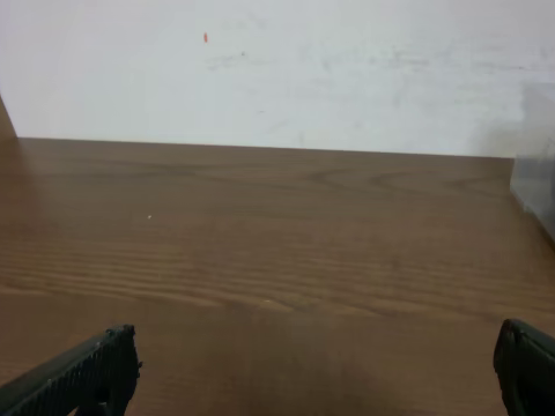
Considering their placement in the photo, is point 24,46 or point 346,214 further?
point 24,46

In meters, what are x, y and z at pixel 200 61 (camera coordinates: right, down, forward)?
(-0.110, -0.211, 0.551)

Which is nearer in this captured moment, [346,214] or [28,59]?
[346,214]

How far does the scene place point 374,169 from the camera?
0.546 m

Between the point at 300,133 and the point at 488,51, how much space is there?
286 mm

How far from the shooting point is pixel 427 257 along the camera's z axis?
1.228 feet

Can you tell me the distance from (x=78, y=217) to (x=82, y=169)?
134 mm

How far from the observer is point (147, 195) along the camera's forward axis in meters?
0.490

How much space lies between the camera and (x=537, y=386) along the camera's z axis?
63mm

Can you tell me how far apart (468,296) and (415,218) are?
12.7 centimetres

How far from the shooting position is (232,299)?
0.334 m

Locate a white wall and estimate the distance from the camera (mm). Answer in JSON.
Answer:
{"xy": [282, 69], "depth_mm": 539}

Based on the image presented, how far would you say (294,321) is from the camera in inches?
12.19

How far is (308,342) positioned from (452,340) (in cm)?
11.6

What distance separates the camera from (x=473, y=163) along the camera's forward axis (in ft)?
1.829

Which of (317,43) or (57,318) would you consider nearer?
(57,318)

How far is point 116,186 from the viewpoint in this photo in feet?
1.681

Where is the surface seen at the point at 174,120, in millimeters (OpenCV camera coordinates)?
(-162, -138, 610)
